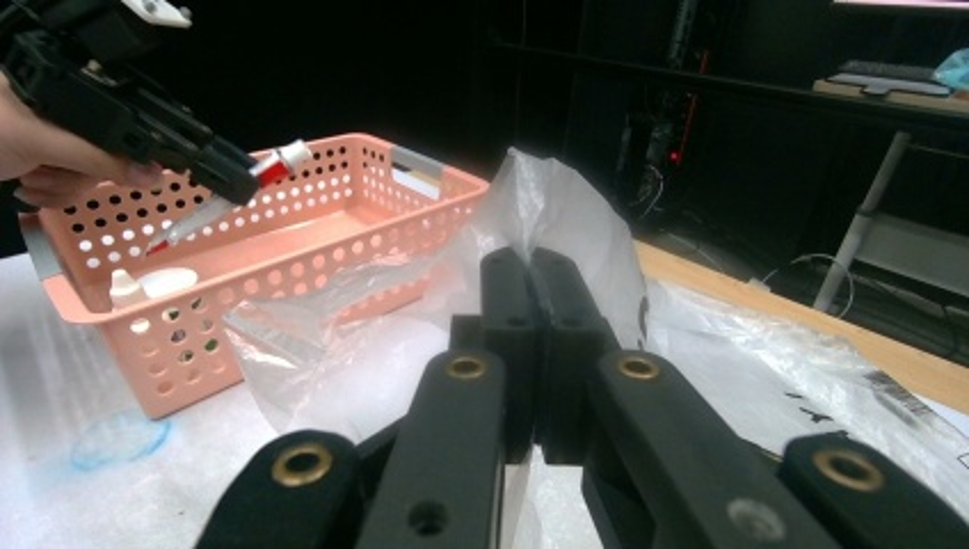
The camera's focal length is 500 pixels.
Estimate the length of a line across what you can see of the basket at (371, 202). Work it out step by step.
Physical size ≈ 28.9 cm
Opposite edges: (79, 322), (444, 165)
Apparent size = √((444 - 79)² + (322 - 165)²) = 397 px
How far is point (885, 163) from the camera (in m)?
1.281
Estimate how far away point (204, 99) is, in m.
1.018
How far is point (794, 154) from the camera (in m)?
1.553
